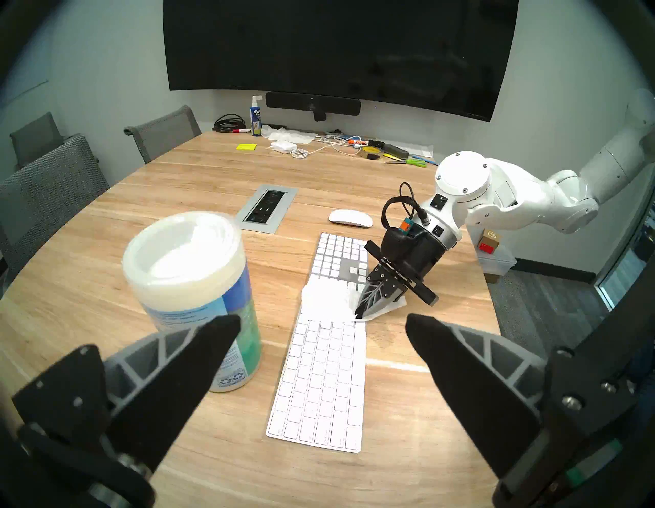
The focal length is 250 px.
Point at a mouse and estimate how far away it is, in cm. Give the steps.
Location: (350, 217)
Edge pixels: (329, 214), (372, 221)
Apparent size = √((372 − 329)² + (221 − 214)²) = 44 px
Physical size ≈ 11.4 cm
Distance from the camera = focal length × physical size / apparent size = 250 × 11.4 / 44 = 64.8 cm
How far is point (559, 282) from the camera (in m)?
1.693
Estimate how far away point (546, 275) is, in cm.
170.5
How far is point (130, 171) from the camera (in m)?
1.654
